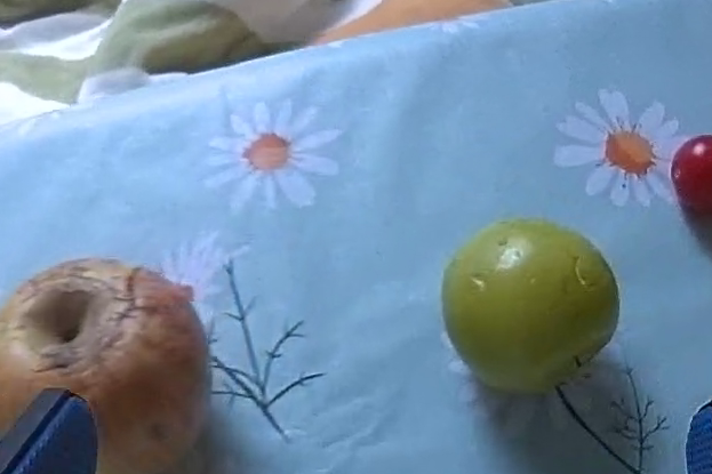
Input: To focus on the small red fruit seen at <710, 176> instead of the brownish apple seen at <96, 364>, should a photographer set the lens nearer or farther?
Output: farther
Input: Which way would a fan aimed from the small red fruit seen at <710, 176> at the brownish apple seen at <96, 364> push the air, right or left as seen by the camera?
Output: left
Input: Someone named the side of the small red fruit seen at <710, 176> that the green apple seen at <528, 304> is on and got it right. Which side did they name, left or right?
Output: left
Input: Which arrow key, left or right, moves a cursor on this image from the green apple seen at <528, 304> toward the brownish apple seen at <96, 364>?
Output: left
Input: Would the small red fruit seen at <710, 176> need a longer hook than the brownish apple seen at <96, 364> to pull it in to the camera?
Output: yes
